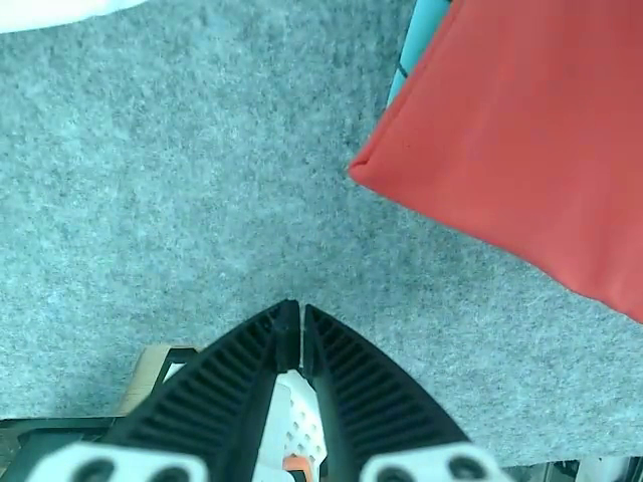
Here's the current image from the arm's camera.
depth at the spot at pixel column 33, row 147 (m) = 0.20
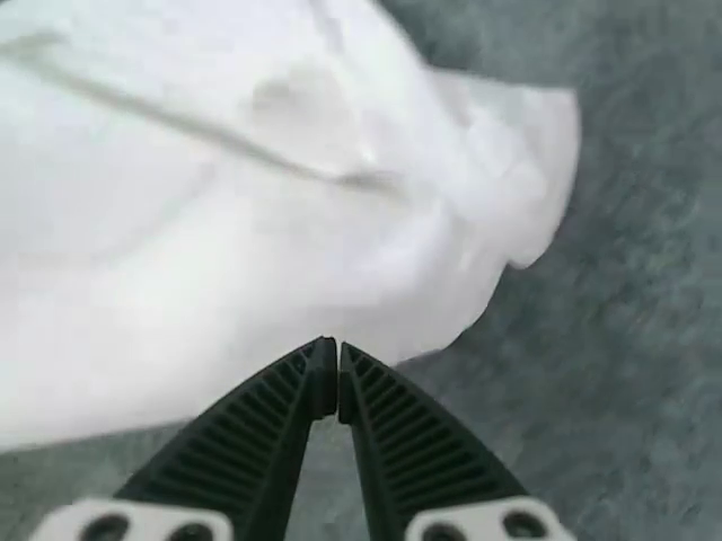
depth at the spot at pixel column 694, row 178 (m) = 0.18
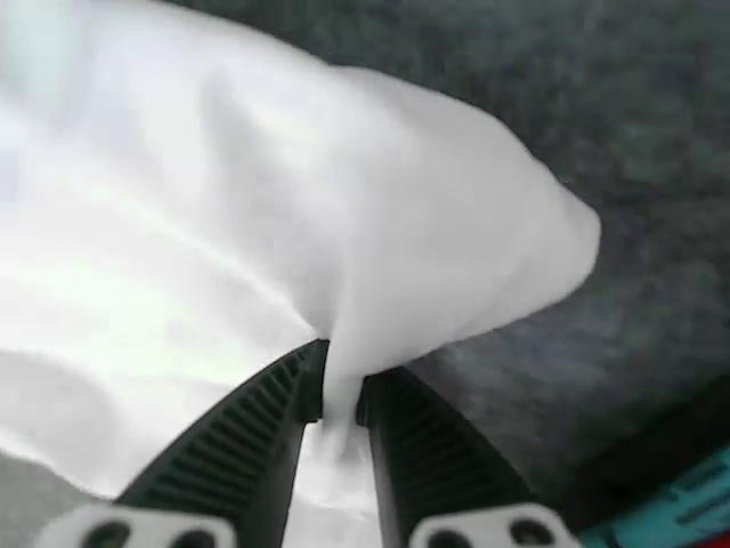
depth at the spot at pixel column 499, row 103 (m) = 0.10
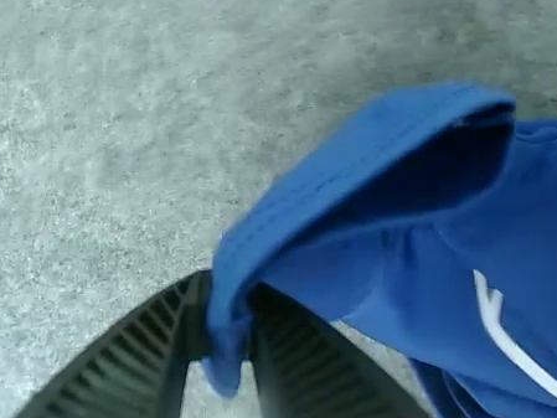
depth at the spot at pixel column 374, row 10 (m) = 0.23
